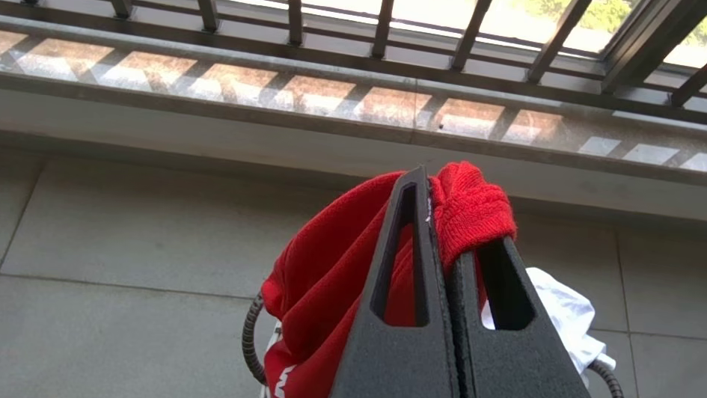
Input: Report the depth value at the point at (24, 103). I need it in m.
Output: 0.863
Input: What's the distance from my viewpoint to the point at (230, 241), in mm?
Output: 975
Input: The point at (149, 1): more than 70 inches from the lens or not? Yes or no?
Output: no
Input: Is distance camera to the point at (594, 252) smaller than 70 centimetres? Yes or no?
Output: no
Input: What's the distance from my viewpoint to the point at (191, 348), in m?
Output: 0.890
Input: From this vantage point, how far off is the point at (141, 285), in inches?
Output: 36.6
